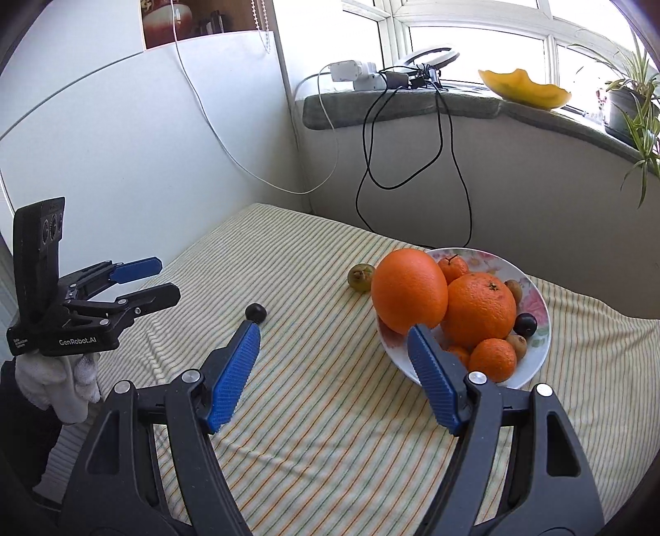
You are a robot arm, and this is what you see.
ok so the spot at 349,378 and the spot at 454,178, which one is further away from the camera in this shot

the spot at 454,178

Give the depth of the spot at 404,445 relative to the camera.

approximately 15.3 cm

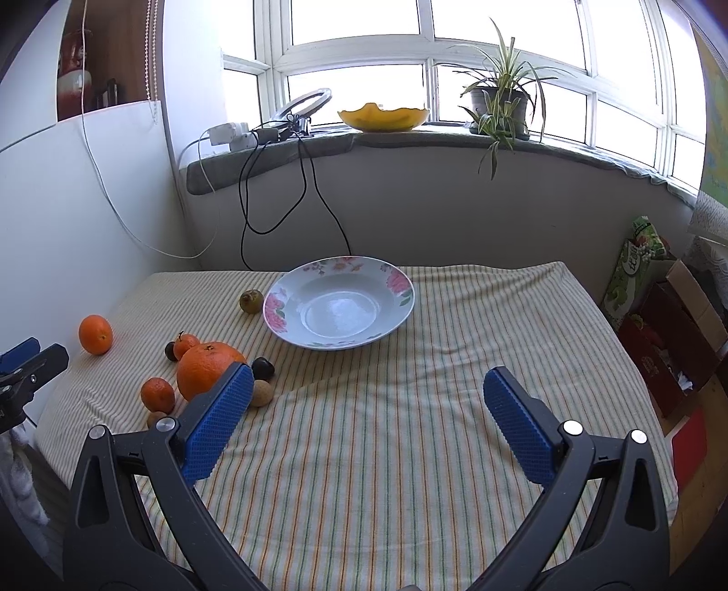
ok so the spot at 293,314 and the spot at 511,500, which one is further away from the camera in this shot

the spot at 293,314

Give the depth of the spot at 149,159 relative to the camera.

approximately 44.7 cm

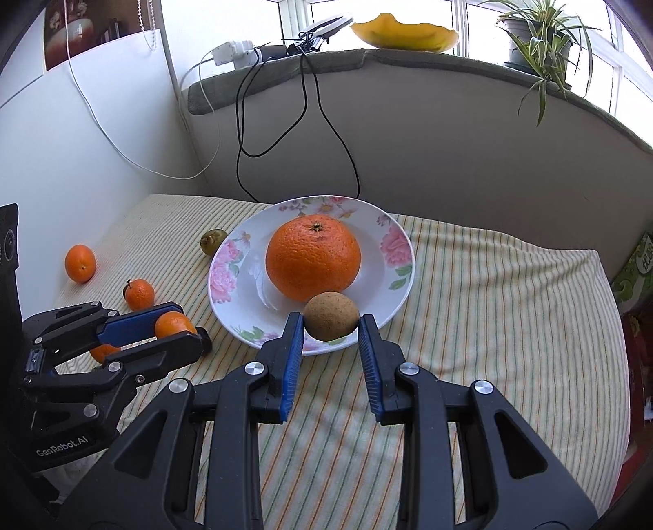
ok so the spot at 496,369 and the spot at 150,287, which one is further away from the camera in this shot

the spot at 150,287

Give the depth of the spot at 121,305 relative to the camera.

approximately 23.2 cm

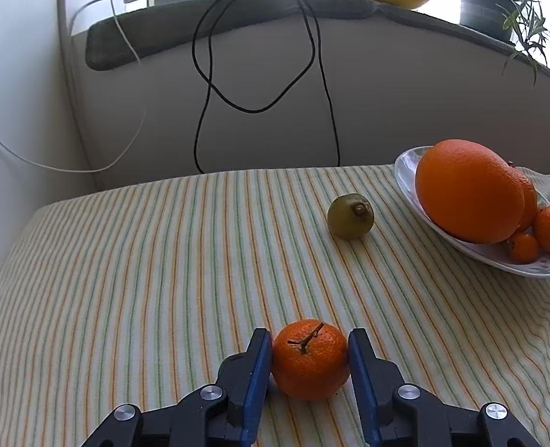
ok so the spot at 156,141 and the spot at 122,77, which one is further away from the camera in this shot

the spot at 156,141

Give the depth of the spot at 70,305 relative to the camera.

approximately 16.4 cm

